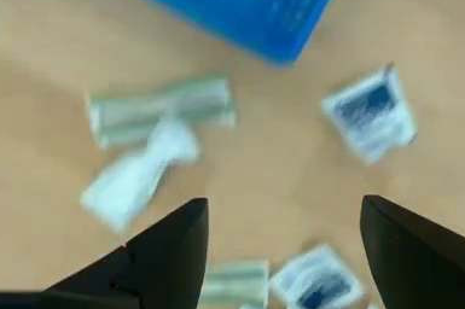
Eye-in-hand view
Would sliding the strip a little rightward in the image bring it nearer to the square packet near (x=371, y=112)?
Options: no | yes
yes
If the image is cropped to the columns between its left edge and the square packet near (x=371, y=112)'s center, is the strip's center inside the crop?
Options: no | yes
yes
